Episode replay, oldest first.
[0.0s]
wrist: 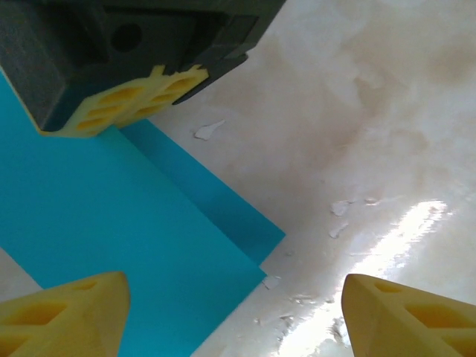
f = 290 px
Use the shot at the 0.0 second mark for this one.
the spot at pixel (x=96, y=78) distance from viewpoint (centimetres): 5.5
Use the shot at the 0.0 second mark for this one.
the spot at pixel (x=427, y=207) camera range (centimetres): 13.3
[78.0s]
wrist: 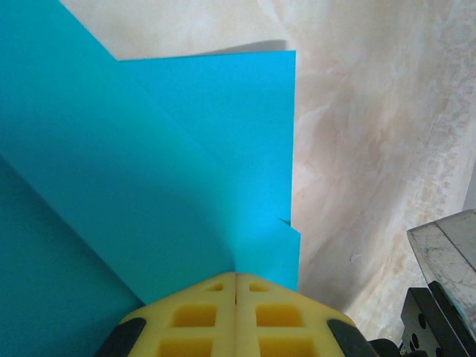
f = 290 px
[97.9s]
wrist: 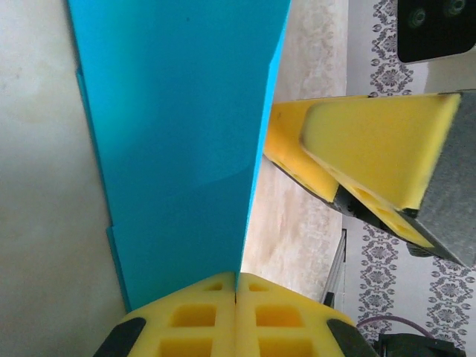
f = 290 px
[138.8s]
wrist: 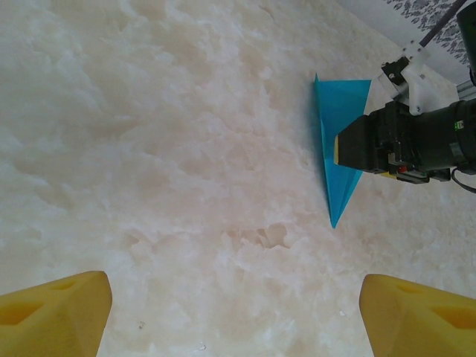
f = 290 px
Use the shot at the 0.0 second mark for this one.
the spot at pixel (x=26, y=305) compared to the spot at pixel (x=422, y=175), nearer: spot at pixel (x=26, y=305)
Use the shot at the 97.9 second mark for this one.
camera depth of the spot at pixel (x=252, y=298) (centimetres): 7.4
